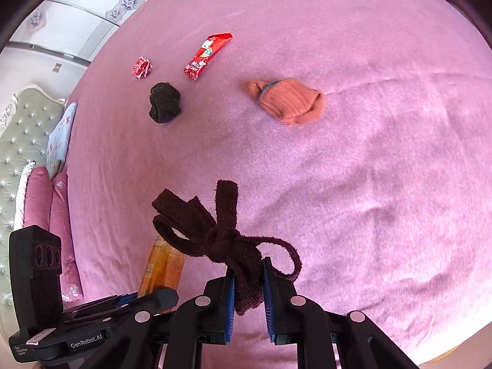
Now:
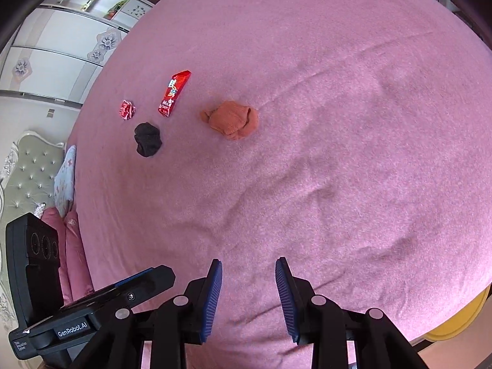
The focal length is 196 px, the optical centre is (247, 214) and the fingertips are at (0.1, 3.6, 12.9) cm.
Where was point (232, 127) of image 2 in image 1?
[293, 109]
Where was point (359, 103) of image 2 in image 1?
[429, 127]
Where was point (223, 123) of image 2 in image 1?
[282, 102]
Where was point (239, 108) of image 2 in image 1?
[307, 90]
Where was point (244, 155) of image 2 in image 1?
[296, 146]
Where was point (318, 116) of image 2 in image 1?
[388, 126]
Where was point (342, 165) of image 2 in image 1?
[407, 189]
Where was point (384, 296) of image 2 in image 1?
[411, 327]
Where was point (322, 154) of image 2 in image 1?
[388, 171]
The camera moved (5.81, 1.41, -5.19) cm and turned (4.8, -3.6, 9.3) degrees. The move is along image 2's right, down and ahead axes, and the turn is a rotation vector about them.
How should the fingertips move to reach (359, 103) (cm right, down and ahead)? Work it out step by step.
Match in image 1: (429, 127)
Lens distortion: too large to triangulate
Depth by eye: about 17.5 cm
Right of the camera: about 13.2 cm
Down from the camera: about -13.1 cm
From the fingertips = (right, down, depth) - fingertips = (13.2, -13.1, 17.5) - (0.1, 3.6, 12.9) = (13.1, -16.7, 4.6) cm
Between the fingers? no
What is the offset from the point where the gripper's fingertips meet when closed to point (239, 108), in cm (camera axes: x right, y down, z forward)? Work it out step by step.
Match in image 1: (307, 90)
Lens distortion: too large to triangulate
Depth by eye: about 21.5 cm
Right of the camera: about -1.0 cm
Down from the camera: about -13.0 cm
From the fingertips = (right, down, depth) - fingertips = (-1.0, -13.0, 21.5) - (0.1, 3.6, 12.9) = (-1.1, -16.6, 8.6) cm
Between the fingers? no
